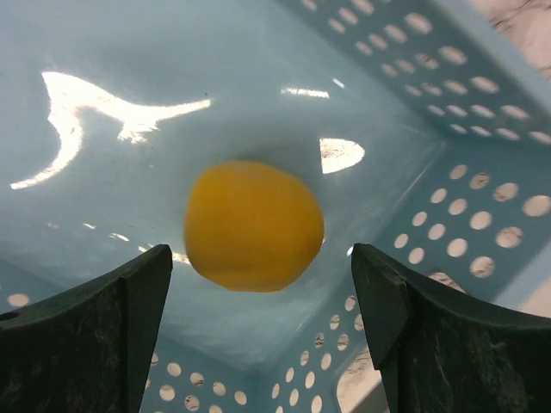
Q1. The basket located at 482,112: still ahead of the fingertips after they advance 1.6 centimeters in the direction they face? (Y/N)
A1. Y

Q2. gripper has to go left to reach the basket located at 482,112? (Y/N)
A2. N

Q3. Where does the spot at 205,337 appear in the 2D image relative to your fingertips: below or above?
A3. The spot at 205,337 appears below the fingertips in the 2D image.

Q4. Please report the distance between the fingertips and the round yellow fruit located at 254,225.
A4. 1.2 centimeters away.

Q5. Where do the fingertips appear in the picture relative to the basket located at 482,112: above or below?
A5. The fingertips appear below the basket located at 482,112 in the picture.

